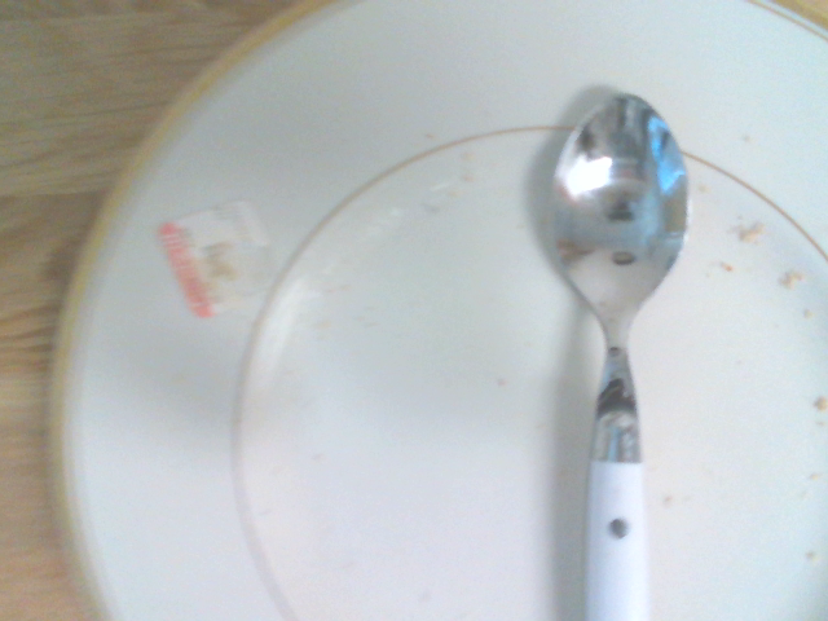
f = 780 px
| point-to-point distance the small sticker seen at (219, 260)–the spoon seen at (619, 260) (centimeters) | 11 |
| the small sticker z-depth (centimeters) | 22 |
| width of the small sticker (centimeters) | 3 |
